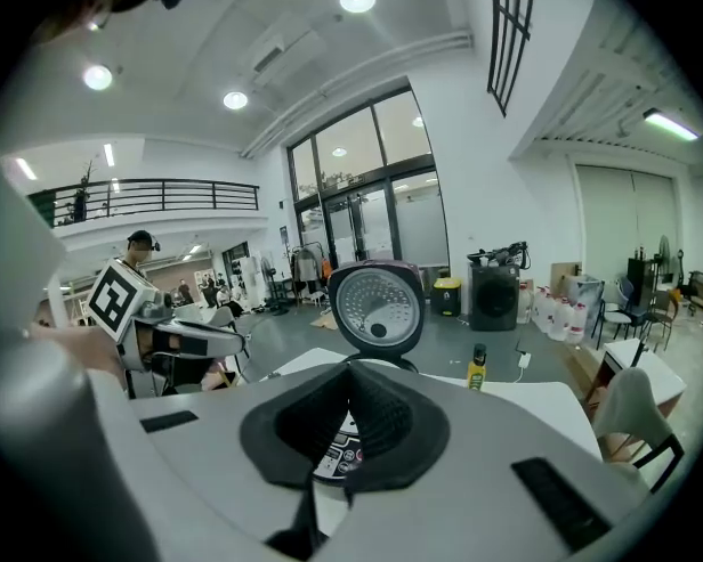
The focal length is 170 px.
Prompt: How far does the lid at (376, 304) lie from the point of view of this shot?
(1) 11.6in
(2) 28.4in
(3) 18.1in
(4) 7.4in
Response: 3

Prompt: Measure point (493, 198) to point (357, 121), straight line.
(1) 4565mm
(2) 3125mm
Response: 2

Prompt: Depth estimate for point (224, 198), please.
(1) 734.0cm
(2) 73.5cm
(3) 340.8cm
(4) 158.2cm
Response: 3

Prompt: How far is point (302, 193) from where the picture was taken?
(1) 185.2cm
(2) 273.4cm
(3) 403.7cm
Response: 3

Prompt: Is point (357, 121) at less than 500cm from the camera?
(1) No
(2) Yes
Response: 2

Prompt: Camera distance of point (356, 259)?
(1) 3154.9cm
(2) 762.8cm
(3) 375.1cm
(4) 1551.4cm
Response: 3

